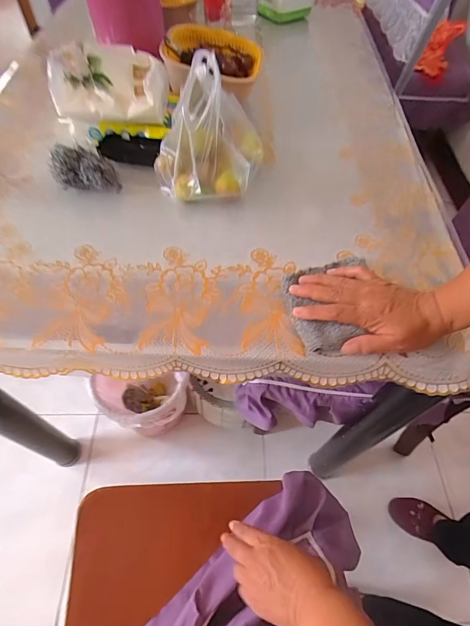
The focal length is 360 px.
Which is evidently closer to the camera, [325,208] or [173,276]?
[173,276]

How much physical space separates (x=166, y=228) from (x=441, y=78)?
4.942 feet

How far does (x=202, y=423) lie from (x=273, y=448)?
0.219 m

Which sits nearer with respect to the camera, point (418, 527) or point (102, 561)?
point (102, 561)

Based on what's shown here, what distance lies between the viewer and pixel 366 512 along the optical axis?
989mm

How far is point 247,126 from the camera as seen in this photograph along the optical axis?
51.1 cm

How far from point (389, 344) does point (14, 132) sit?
0.696m

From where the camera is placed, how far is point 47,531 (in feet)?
2.991

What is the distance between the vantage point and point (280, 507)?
1.845 ft

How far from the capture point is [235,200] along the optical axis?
52.6 cm

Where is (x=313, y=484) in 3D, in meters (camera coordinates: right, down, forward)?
(0.132, 0.288, 0.594)

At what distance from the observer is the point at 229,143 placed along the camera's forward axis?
1.586 feet

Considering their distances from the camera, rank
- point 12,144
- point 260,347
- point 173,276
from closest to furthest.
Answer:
1. point 260,347
2. point 173,276
3. point 12,144

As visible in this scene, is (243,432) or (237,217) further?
(243,432)

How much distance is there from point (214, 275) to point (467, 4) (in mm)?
1722

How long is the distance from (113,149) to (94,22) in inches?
14.82

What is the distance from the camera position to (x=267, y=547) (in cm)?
41.1

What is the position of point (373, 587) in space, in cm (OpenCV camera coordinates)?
(35.7, 70.6, 91.3)

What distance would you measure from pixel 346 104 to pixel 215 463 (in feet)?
3.158

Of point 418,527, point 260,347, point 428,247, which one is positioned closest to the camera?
point 260,347

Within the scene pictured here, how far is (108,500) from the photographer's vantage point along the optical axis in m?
0.561

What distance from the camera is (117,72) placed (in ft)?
1.727

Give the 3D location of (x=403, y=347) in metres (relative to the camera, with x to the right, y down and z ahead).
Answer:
(0.183, 0.037, 0.385)
